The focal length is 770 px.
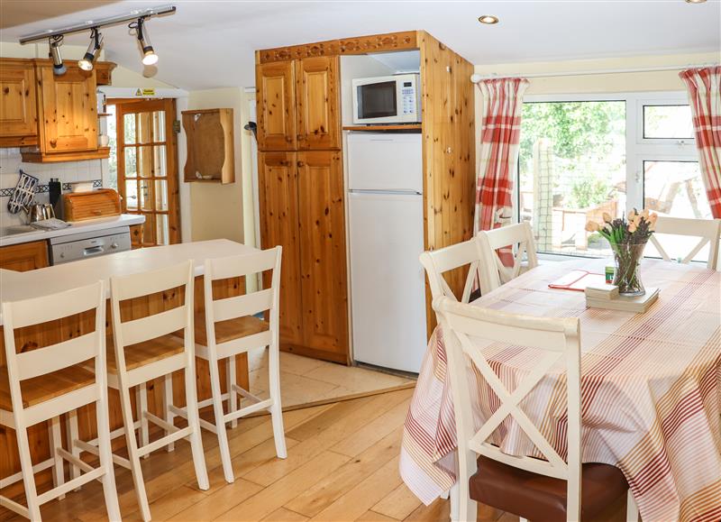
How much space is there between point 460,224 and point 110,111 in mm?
3727

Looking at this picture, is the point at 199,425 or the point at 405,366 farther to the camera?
the point at 405,366

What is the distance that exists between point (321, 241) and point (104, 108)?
222 centimetres

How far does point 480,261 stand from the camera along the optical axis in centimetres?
355

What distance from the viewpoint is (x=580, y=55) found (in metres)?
4.46

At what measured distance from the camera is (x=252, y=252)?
12.1 feet

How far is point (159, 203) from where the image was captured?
6.69 m

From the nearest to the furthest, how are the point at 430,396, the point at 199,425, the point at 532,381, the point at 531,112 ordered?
the point at 532,381
the point at 430,396
the point at 199,425
the point at 531,112

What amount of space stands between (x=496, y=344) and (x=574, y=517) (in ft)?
1.97

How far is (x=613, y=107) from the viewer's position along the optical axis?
461cm

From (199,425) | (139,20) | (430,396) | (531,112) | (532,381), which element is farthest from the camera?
(531,112)

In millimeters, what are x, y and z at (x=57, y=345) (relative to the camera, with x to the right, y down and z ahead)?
(-1051, 294, 2660)

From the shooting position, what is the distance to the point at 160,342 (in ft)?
10.7

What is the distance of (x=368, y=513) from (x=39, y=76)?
373cm

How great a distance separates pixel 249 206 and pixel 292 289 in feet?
4.50

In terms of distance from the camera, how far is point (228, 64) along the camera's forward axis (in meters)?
5.51

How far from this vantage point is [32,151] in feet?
17.2

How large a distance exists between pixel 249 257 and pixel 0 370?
3.46ft

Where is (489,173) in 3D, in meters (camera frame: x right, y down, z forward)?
(0.80, -0.54, 4.77)

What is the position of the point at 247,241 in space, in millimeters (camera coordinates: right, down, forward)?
(-915, -160, 6207)

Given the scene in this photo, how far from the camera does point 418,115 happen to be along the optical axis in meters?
4.41

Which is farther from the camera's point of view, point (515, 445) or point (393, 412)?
point (393, 412)

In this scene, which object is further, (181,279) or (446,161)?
(446,161)
